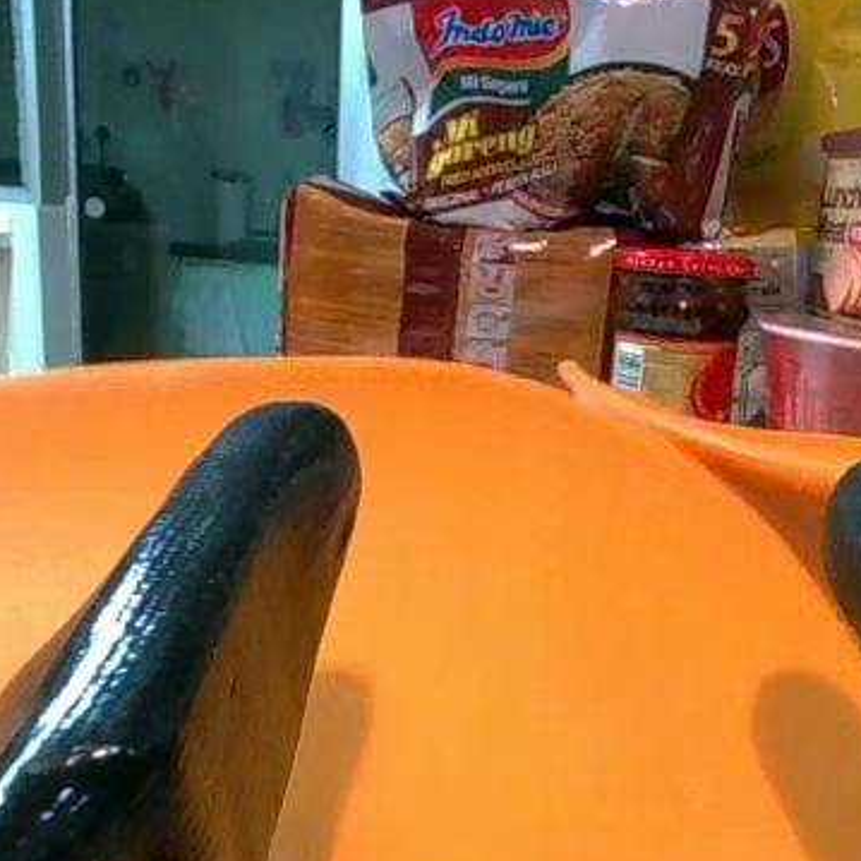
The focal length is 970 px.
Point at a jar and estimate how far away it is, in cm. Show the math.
Position in the image: (682, 298)
Edge pixels: (615, 328), (737, 336)
Size in the image = √((737 - 615)² + (336 - 328)²) = 122 px
Actual size ≈ 5.4 cm
Depth = focal length · actual size / size in the image = 970 · 5.4 / 122 = 42.9 cm
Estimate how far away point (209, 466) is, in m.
0.08
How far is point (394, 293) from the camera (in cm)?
47.3
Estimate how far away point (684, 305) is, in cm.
42.1
